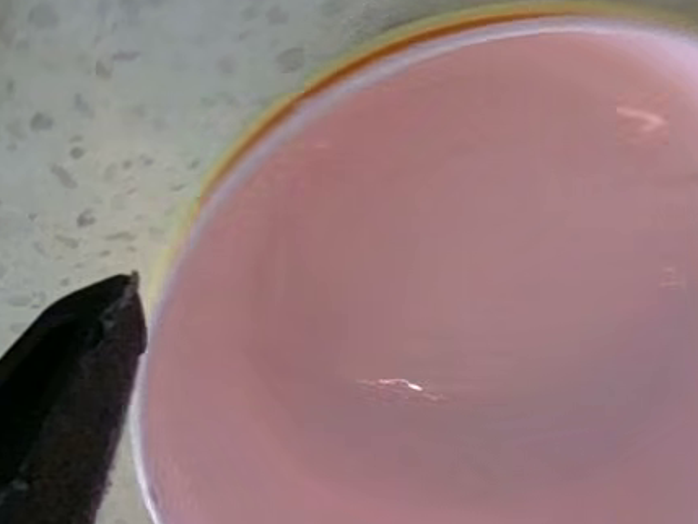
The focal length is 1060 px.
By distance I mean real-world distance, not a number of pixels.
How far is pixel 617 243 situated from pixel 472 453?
1.91 inches

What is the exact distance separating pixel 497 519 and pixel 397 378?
34 mm

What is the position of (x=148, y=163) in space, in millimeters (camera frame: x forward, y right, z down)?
(202, -37, -18)

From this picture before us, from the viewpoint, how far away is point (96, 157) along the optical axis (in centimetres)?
20.0

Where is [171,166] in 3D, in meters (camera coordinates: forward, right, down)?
(0.202, -0.033, -0.017)

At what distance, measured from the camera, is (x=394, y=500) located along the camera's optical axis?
0.651 ft

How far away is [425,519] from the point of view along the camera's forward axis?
7.77 inches

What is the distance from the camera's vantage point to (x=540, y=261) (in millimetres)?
189

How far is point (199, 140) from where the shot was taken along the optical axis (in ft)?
0.659

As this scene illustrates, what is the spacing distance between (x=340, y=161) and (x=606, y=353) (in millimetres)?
63

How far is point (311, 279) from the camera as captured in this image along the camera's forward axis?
0.184m

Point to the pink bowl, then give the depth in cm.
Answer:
(506,352), 19.5 cm

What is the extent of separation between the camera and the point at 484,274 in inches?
7.37

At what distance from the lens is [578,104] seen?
0.589 ft

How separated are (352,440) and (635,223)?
66mm
